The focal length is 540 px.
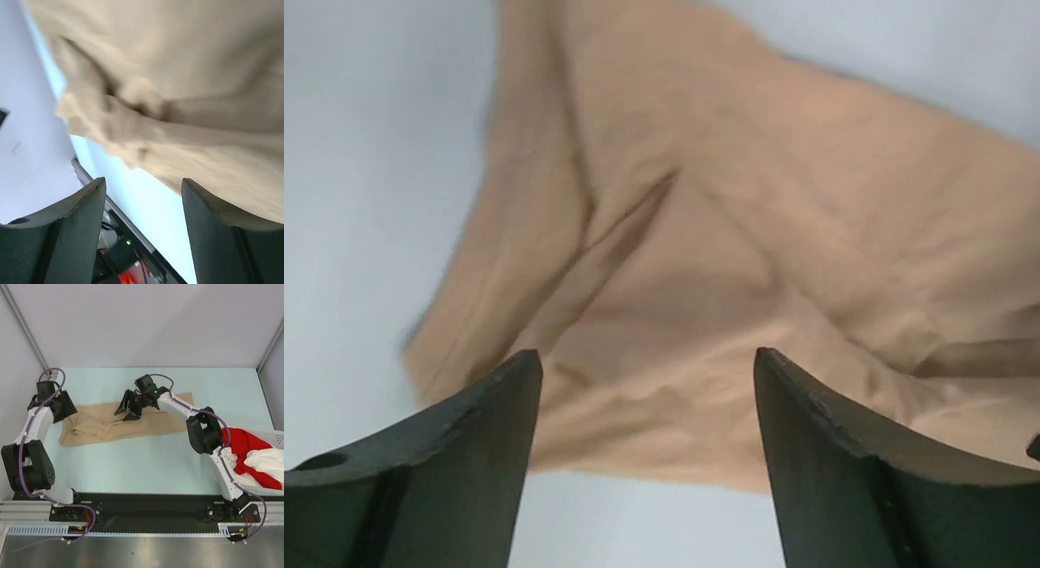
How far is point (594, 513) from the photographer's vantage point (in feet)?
0.900

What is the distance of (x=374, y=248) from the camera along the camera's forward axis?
228 millimetres

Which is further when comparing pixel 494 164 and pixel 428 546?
pixel 494 164

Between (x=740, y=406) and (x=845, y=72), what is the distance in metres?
0.169

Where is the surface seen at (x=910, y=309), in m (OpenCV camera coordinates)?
(0.132, 0.013, 0.282)

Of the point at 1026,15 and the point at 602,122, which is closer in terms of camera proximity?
the point at 602,122

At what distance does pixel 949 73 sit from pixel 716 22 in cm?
12.7

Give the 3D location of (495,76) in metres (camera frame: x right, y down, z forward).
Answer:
(-0.070, -0.088, 0.224)

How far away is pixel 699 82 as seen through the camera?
0.232 metres

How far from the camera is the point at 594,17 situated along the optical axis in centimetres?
21.6

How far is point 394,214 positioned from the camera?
227 millimetres

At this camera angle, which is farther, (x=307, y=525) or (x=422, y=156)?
(x=422, y=156)

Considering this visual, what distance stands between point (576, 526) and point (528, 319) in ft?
0.382

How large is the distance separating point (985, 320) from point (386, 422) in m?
0.317

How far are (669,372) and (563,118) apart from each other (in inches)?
4.73

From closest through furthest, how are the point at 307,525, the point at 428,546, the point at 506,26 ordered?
1. the point at 307,525
2. the point at 428,546
3. the point at 506,26

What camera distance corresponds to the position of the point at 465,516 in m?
0.090

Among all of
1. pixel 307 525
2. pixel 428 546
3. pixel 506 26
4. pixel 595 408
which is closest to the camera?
pixel 307 525

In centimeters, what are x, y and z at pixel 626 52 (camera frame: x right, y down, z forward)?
(-1.5, -9.6, 22.0)

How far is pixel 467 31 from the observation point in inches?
8.62

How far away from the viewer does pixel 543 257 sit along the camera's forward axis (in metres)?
0.239

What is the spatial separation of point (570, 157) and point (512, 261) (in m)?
0.052

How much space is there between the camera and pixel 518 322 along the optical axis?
0.797 feet
